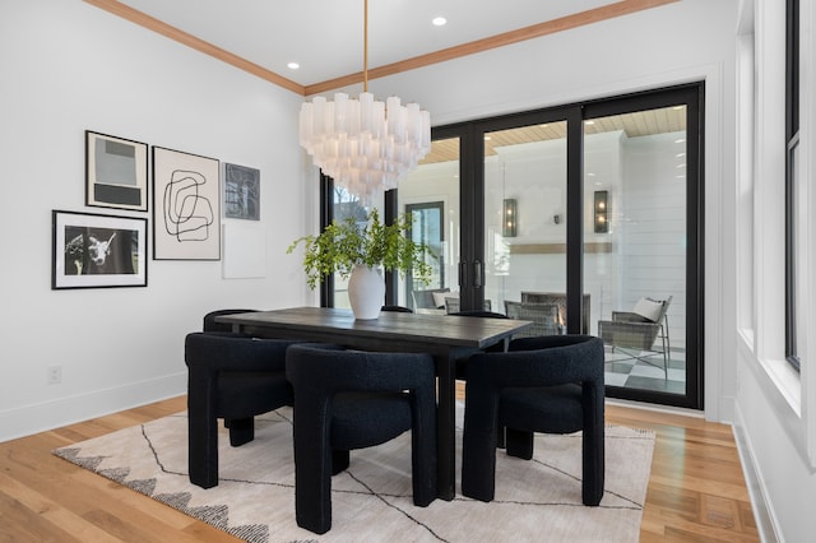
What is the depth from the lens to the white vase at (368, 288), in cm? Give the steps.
Edge pixels: (364, 264), (364, 320)
True size parallel to the image plane ≈ 33.8 cm
Apparent size = 320 - 264 = 56 px
Focal length ≈ 480 px
Depth = focal length · true size / apparent size = 480 · 33.8 / 56 = 289.7 cm
